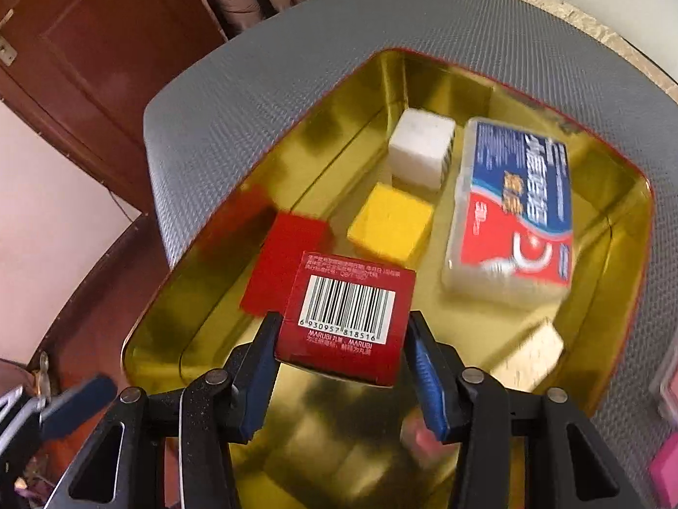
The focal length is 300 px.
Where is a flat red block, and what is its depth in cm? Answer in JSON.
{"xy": [282, 267], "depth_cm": 15.2}
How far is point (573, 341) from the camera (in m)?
0.105
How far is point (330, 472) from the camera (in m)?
0.120
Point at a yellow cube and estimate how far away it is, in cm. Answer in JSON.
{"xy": [389, 223], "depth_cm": 13.2}
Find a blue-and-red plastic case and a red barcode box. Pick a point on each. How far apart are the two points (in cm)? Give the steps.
Blue-and-red plastic case: pixel (516, 213), depth ≈ 11.5 cm
Red barcode box: pixel (350, 316), depth ≈ 10.2 cm
Gap across the image ≈ 8.3 cm
Depth gap = 11.5 − 10.2 = 1.3 cm
Distance = √(gap across the image² + depth gap²) = √(8.3² + 1.3²) = 8.4 cm
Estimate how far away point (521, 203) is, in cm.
11.6
